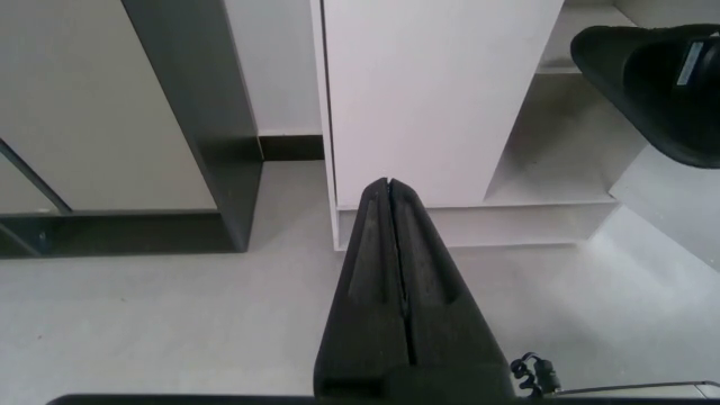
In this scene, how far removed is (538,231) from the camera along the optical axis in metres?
0.79

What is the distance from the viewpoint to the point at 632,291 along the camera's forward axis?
745 millimetres

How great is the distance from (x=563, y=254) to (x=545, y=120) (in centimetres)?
29.7

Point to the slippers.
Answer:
(664,79)

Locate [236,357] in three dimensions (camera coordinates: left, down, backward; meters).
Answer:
(0.218, 0.266, -0.653)

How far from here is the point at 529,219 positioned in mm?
798

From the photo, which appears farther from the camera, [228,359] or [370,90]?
[228,359]

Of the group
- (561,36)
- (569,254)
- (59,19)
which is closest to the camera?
(59,19)

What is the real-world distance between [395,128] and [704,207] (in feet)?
1.60

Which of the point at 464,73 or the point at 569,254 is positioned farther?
the point at 569,254

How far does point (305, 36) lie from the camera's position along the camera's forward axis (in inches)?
28.53

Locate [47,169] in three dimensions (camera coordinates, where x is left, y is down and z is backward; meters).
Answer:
(0.491, -0.062, -0.573)

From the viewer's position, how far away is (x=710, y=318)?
0.71 meters

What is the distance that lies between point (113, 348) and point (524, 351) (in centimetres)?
74.9

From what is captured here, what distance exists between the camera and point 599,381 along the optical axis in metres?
0.63

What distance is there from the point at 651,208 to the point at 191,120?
768 millimetres

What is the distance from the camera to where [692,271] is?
77.8 cm

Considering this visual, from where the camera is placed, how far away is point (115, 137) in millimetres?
535
